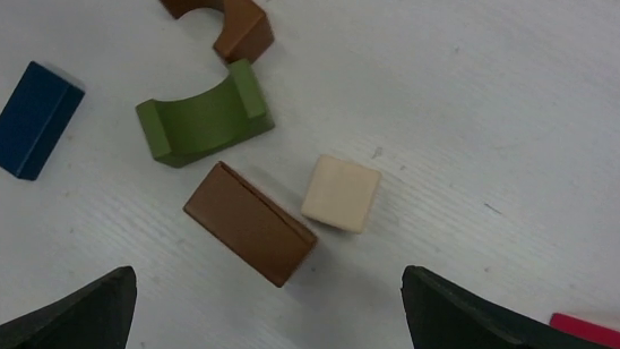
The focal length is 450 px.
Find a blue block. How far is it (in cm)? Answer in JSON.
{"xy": [43, 103], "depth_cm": 23.7}
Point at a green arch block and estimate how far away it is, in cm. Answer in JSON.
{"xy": [187, 129], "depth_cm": 22.3}
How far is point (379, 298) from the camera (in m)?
0.223
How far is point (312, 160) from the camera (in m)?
0.230
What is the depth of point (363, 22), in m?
0.229
